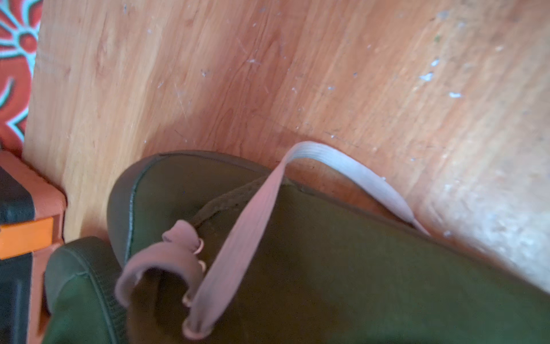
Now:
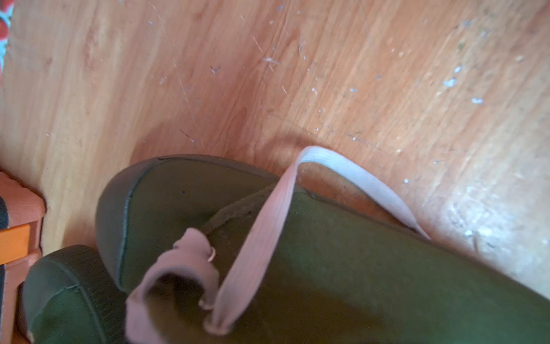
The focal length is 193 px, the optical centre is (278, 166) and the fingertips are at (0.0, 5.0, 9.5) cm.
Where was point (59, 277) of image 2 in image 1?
[72, 264]
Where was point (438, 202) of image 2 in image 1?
[416, 200]
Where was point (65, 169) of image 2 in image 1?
[82, 168]
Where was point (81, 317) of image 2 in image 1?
[89, 301]
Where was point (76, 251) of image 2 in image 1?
[88, 241]
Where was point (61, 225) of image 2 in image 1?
[79, 218]
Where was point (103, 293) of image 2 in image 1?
[110, 280]
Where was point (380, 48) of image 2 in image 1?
[356, 45]
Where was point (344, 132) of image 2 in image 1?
[322, 129]
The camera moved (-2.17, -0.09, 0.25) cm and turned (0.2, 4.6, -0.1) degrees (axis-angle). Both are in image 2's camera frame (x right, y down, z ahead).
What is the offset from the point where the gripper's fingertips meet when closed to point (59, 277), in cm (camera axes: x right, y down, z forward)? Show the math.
Match in image 1: (72, 264)
Lens distortion: small
With the camera's turn undone = (72, 264) rotated by (-0.2, -4.6, 0.1) degrees = (35, 274)
Disparity in x = 35 - 59 = -24 px
Pixels from centre = 35 - 278 = -243 px
Depth = (focal length * move right - pixels from centre * move ahead) / disparity = (193 * (-2.17) - (-243) * 0.25) / (-24) = (-418.81 - (-60.75)) / (-24) = -358.06 / (-24) = 14.9 cm
Right of the camera ~ -17.0 cm
Down from the camera ~ 8.0 cm
From the fingertips = (right, down, depth) - fingertips = (-17.0, 8.0, 14.9) - (0.0, 5.0, 9.5) = (-17.0, 3.0, 5.4) cm
Would the fingertips close on that exact spot? no
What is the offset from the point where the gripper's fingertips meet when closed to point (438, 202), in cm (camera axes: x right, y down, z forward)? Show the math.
Match in image 1: (416, 200)
Lens distortion: small
With the camera's turn undone = (416, 200) rotated by (-0.2, -4.6, 0.1) degrees = (394, 199)
Disparity in x = 394 - 438 = -44 px
Pixels from centre = 394 - 278 = 116 px
Depth = (focal length * move right - pixels from centre * move ahead) / disparity = (193 * (-2.17) - 116 * 0.25) / (-44) = (-418.81 - 29) / (-44) = -447.81 / (-44) = 10.2 cm
Right of the camera = (x - centre x) * depth / focal length = (438 - 278) * 10.2 / 193 = 8.5 cm
Down from the camera = (y - centre y) * depth / focal length = (202 - 166) * 10.2 / 193 = 1.9 cm
From the fingertips = (right, down, depth) - fingertips = (8.5, 1.9, 10.2) - (0.0, 5.0, 9.5) = (8.5, -3.1, 0.7) cm
Would the fingertips close on that exact spot? no
